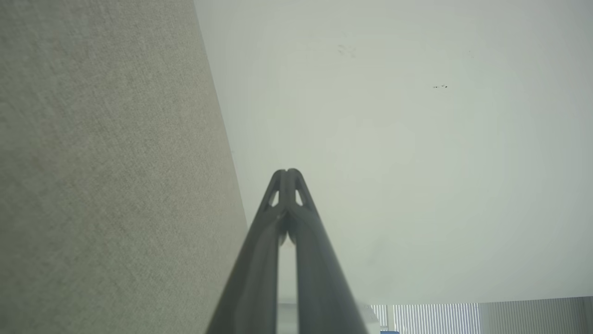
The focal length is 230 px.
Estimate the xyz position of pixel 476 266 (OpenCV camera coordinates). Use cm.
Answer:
(71.0, 42.9, 86.1)

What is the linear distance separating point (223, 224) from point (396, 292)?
94.8 centimetres

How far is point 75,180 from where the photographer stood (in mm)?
139

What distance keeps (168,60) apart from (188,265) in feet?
0.76

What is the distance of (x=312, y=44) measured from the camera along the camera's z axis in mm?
516

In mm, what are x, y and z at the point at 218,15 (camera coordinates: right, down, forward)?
(-165, -306, 486)

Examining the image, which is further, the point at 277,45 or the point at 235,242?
the point at 277,45

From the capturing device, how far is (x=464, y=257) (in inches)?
33.46

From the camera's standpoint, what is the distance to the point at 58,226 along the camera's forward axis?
0.420ft

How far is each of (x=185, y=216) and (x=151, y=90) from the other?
0.14 meters

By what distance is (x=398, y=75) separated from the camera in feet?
1.79

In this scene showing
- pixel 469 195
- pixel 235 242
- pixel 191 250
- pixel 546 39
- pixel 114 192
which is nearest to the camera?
pixel 114 192

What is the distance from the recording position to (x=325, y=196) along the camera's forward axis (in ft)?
2.52

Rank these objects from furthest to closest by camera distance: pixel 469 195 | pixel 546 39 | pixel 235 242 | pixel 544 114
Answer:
1. pixel 469 195
2. pixel 544 114
3. pixel 546 39
4. pixel 235 242

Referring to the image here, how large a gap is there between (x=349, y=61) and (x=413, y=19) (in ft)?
0.51

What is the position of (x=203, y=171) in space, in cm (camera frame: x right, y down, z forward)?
(-12.3, 1.9, 30.6)

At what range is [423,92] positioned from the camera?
0.56 meters

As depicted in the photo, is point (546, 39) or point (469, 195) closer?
point (546, 39)

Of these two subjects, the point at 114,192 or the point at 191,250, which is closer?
the point at 114,192

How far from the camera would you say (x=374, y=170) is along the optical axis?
696 millimetres

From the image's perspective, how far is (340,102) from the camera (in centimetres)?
58.9

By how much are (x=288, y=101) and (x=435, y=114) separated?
38.6 centimetres

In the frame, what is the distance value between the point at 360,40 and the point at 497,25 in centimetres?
29.3
